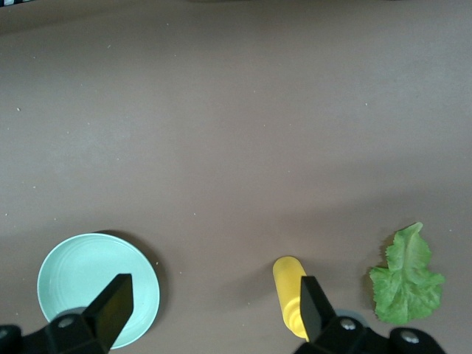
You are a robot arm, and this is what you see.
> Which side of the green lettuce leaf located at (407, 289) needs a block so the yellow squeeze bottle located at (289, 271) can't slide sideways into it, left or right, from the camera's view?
Left
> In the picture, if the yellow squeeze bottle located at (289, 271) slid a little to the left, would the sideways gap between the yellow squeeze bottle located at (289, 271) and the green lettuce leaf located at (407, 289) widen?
Yes
